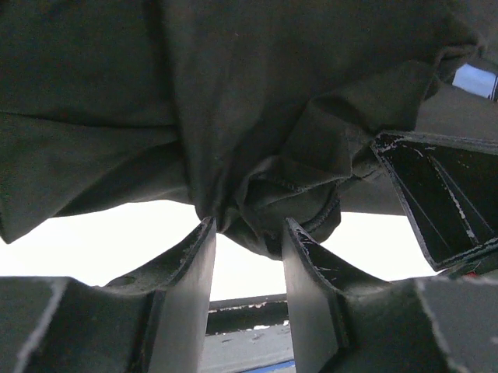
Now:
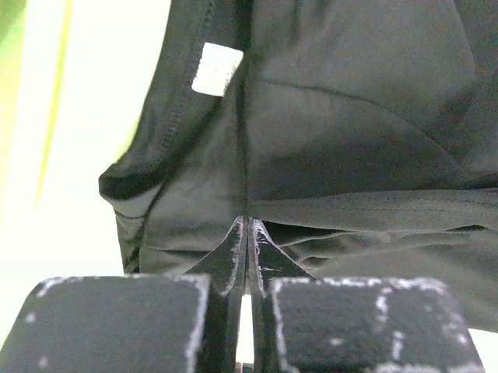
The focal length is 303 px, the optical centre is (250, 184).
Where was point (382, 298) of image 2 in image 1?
on the gripper
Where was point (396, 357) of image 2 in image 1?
on the gripper
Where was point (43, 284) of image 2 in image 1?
on the gripper
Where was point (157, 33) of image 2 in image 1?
out of view
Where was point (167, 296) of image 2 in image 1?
on the gripper
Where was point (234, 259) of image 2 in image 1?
on the gripper
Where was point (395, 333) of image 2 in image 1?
on the gripper
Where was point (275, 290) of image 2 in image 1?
on the gripper
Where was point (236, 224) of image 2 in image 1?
on the gripper
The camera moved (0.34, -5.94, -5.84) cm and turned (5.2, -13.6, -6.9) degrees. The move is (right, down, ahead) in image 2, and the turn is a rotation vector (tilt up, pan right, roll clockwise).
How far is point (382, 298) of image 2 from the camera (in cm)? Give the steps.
Match in image 1: it moves with the camera, so can't triangulate
Depth by eye ~ 3.2 cm
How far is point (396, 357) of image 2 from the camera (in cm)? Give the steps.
Match in image 1: it moves with the camera, so can't triangulate
Depth by eye ~ 2.8 cm
